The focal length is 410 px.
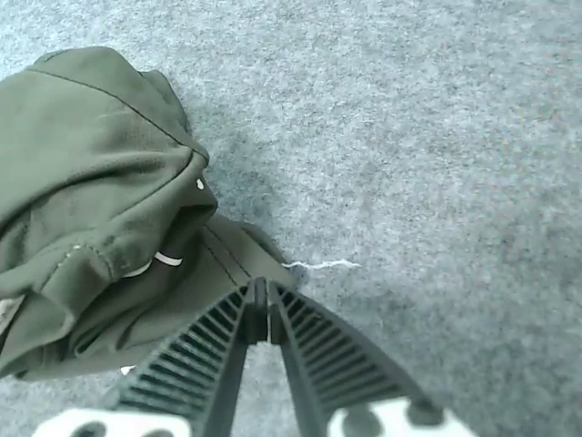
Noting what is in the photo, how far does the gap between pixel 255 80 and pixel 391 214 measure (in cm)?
11.4

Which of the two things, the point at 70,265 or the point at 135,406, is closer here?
the point at 135,406

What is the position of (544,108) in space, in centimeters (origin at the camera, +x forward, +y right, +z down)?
(19.7, 12.2, -5.3)

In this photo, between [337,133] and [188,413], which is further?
[337,133]

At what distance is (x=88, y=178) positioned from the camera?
0.424 ft

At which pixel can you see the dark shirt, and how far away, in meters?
(82, 182), 0.129 meters

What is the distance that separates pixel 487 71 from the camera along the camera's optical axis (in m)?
0.211

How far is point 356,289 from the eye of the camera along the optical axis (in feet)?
0.573

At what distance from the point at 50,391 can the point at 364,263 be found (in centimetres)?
14.9

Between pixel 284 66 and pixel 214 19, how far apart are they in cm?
6.9

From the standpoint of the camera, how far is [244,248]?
0.577 feet

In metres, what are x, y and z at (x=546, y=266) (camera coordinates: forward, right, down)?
(0.166, 0.103, 0.019)

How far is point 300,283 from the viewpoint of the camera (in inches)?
7.07

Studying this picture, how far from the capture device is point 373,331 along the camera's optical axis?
0.546 feet

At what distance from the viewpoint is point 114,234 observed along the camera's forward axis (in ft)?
0.389

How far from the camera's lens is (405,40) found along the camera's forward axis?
229 millimetres

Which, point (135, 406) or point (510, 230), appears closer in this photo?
point (135, 406)

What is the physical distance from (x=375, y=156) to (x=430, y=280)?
0.216 ft
